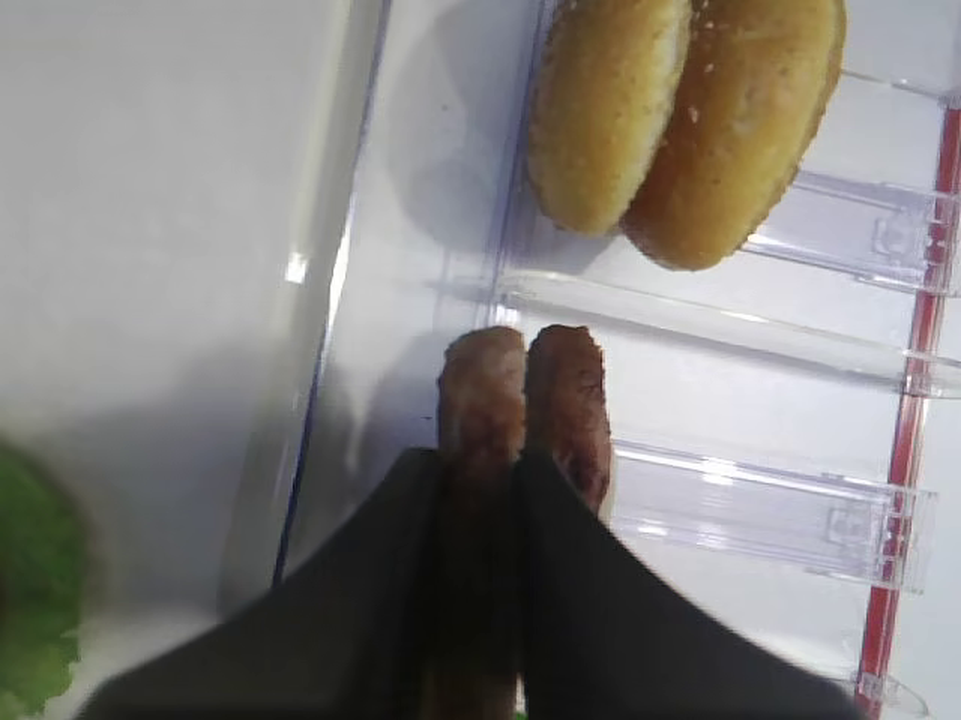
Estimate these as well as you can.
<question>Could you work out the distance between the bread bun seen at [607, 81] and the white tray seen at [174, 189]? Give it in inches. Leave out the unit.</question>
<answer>6.1</answer>
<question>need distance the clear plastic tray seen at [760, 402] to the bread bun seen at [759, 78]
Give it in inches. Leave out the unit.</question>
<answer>5.4</answer>
